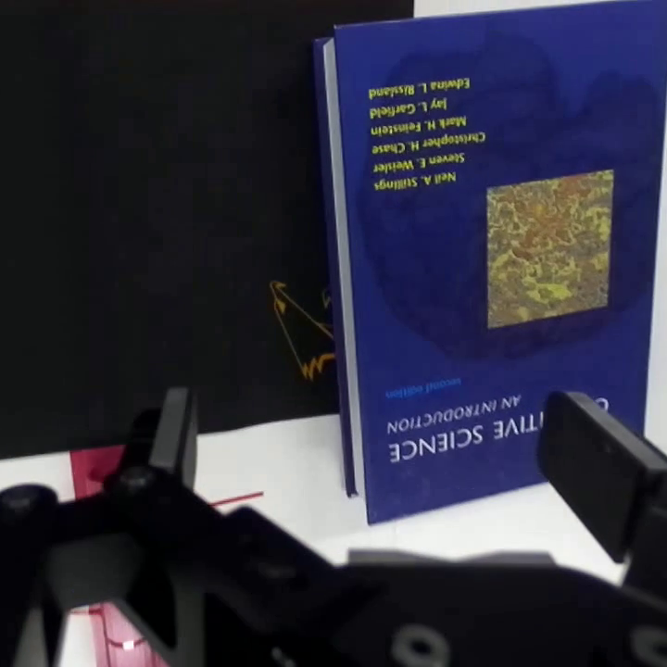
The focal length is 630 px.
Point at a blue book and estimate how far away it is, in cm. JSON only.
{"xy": [493, 112], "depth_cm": 30.8}
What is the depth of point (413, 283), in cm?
32.2
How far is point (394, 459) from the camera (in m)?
0.35
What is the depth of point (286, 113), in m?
0.32
